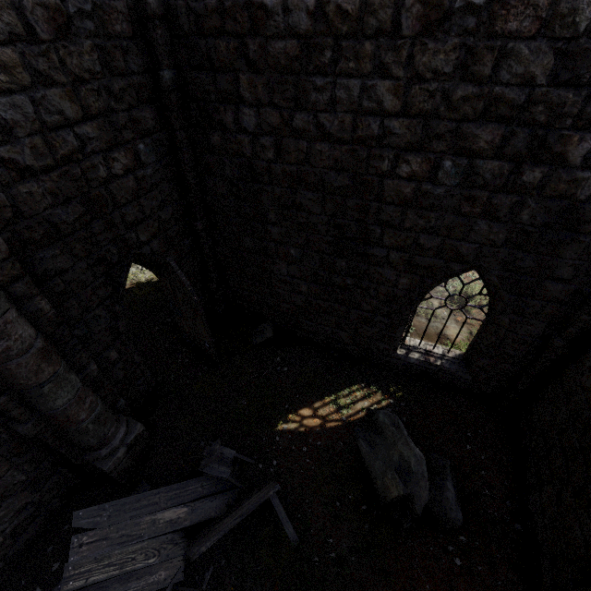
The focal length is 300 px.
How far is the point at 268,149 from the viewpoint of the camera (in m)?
5.82

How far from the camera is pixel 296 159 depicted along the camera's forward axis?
18.8 ft

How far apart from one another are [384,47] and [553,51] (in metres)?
2.11

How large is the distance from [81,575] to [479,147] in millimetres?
9217

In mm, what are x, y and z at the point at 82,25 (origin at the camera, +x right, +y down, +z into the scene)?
(-3087, -3917, 4285)

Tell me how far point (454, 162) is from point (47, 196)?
20.8 feet

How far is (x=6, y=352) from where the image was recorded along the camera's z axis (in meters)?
3.93

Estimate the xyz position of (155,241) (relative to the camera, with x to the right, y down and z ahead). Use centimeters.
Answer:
(-310, -120, 655)

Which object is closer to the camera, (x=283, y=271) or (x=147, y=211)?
(x=147, y=211)

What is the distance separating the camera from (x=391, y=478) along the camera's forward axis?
5680mm

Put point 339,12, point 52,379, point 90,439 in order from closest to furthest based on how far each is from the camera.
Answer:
point 339,12 < point 52,379 < point 90,439

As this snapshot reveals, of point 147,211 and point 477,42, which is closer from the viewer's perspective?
point 477,42

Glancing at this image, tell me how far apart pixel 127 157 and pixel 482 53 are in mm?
5830

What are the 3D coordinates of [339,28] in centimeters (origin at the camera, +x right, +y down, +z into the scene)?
(64, -393, 434)

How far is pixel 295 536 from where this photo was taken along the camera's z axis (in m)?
5.58

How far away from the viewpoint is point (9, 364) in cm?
402

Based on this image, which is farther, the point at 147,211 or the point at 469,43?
the point at 147,211

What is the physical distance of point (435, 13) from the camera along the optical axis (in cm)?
390

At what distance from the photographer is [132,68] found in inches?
201

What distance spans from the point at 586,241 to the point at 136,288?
1222cm

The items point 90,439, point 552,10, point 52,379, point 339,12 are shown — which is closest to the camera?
point 552,10

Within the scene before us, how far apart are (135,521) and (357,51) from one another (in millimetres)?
8668

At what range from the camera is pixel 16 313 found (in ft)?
13.1
